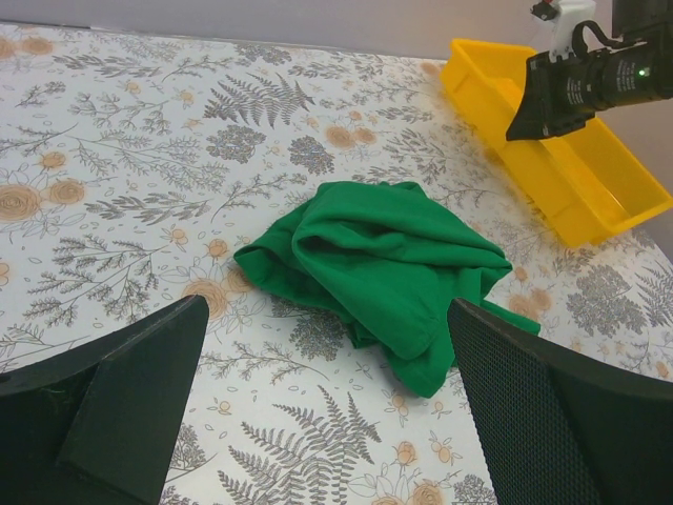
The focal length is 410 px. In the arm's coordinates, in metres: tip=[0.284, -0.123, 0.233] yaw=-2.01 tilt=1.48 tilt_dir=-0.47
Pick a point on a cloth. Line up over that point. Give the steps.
Cloth: at (374, 255)
Where the gripper would land: (228, 427)
Gap right in the picture ~ 0.099 m
Gap up in the picture ~ 0.140 m
Picture right, in the arm's axes = (cos(yaw), sin(yaw)) = (cos(-2.01), sin(-2.01)) = (-0.425, -0.905)
Picture up, in the arm's axes = (-sin(yaw), cos(yaw)) = (0.905, -0.425)
Move = gap right * picture right + gap up * picture up = 0.099 * (-0.425, -0.905) + 0.140 * (0.905, -0.425) = (0.085, -0.149) m
New position = tip + move = (0.284, -0.123) + (0.085, -0.149) = (0.369, -0.272) m
Length of the move = sqrt(0.085**2 + (-0.149)**2) = 0.172 m
Lined up to begin with (within 0.02 m)? 0.172 >= 0.02, so no
